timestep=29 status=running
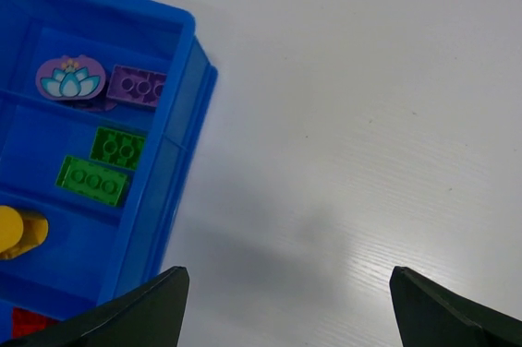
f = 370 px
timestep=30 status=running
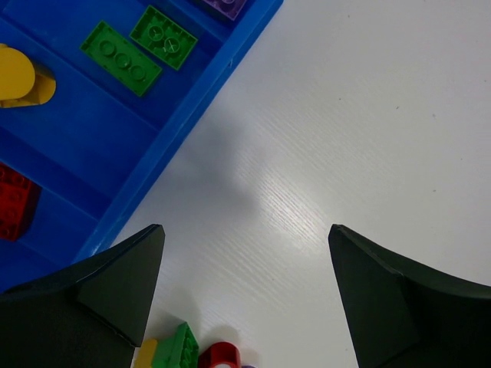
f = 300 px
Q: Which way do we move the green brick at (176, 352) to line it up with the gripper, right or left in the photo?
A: right
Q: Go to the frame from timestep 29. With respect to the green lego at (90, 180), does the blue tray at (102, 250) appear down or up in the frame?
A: down
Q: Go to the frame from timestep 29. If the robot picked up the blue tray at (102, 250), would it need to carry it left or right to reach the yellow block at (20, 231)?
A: left
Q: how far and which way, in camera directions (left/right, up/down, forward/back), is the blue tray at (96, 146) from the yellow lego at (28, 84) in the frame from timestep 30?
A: right 33mm, down 43mm, forward 41mm
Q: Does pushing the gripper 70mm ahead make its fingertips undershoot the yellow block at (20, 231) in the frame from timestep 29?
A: yes
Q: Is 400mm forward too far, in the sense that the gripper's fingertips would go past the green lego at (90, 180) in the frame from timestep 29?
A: yes
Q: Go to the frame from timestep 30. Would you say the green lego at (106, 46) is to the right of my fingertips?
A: no
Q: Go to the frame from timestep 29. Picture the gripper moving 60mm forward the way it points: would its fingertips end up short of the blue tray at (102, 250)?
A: yes
